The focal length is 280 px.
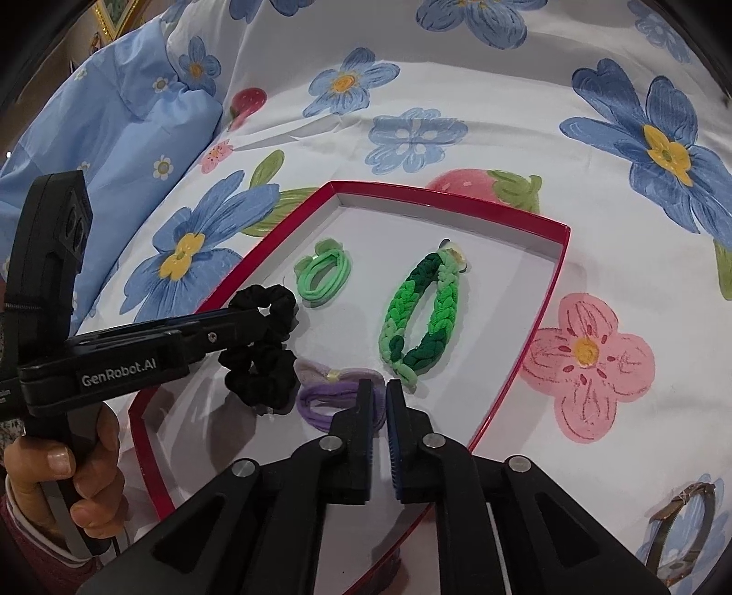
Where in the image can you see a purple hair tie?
[320, 398]

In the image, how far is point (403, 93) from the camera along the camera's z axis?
0.868ft

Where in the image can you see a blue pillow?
[115,119]

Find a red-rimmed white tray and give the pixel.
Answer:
(545, 293)

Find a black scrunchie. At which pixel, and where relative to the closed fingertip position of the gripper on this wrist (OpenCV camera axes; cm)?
[266,348], offset (-6.7, -1.5, 3.8)

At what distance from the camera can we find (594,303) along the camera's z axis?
0.415 feet

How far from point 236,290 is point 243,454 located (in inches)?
5.25

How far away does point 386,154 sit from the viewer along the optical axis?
0.267m

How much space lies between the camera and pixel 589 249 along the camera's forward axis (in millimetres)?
141

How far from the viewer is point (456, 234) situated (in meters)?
0.186

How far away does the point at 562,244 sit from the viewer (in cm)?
13.6

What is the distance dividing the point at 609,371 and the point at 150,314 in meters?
0.414

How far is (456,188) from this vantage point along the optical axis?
20.4 centimetres

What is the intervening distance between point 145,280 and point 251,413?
29.9 cm

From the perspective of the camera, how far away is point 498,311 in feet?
0.481

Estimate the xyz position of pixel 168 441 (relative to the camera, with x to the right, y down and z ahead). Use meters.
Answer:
(-0.165, 0.103, 0.166)

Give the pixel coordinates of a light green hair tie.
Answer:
(323, 275)

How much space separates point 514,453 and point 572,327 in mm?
75

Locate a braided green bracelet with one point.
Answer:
(421,316)

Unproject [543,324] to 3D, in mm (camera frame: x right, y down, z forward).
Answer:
(94, 6, 134)

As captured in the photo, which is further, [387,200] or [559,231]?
[387,200]

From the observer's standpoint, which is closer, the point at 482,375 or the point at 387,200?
the point at 482,375

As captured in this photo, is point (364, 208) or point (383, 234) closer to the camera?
point (383, 234)
